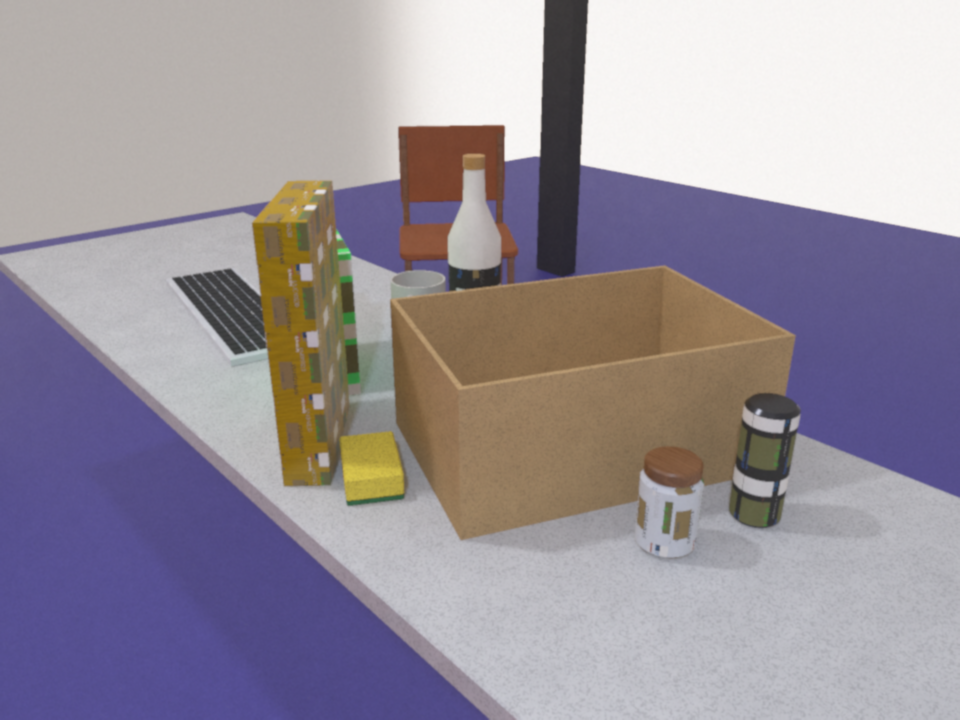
[request] What is the depth value of the sponge at pixel [371, 468], in inches? Answer in a sentence.
[reply] The camera depth at the sponge at pixel [371, 468] is 34.4 in.
[request] What is the depth value of the can at pixel [763, 459], in inches? Answer in a sentence.
[reply] The camera depth at the can at pixel [763, 459] is 31.2 in.
[request] What is the depth value of the jar at pixel [669, 502], in inches? Answer in a sentence.
[reply] The camera depth at the jar at pixel [669, 502] is 29.6 in.
